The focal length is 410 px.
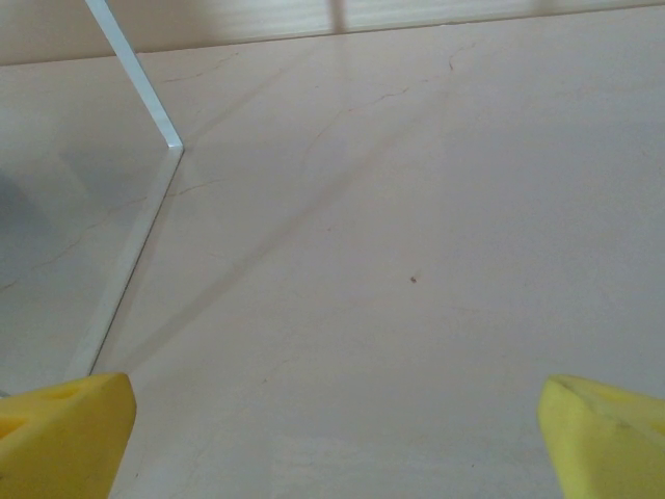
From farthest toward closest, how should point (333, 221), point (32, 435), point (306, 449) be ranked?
1. point (333, 221)
2. point (306, 449)
3. point (32, 435)

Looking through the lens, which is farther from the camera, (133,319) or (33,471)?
(133,319)

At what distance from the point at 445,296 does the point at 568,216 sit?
0.084 meters

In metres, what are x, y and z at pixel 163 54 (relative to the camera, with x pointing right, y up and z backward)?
(-0.178, 0.207, -0.431)

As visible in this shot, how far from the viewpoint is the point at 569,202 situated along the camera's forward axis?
221 millimetres

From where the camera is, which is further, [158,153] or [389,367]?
[158,153]

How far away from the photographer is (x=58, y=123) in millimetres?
367

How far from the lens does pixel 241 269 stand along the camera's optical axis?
225 millimetres

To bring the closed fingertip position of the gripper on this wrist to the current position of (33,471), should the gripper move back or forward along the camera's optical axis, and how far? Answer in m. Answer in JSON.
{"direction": "back", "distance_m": 0.029}

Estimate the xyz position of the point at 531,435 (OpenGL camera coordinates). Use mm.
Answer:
(76, -70, -152)

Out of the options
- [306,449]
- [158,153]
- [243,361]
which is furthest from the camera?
[158,153]

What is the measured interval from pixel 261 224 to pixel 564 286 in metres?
0.165

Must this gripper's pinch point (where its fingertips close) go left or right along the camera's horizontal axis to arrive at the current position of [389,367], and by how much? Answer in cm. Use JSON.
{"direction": "right", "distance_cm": 2.4}

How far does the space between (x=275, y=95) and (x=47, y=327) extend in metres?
0.237

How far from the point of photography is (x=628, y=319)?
17.5 cm

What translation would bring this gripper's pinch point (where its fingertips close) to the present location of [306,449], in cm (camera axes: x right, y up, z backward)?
(-1.1, -4.6, -6.7)

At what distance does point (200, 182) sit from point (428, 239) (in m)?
0.160

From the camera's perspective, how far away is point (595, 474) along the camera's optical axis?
0.075 m

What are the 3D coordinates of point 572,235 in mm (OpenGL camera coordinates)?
(123, 7, -207)

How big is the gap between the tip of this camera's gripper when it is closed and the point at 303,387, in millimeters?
88

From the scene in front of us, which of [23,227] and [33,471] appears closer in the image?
[33,471]

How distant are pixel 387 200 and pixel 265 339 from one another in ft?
0.354

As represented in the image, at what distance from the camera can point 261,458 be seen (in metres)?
0.161

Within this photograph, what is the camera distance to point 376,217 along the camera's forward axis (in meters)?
0.235

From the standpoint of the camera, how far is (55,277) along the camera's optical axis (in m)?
0.243

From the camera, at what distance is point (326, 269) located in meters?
0.217

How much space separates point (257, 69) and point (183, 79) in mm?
72
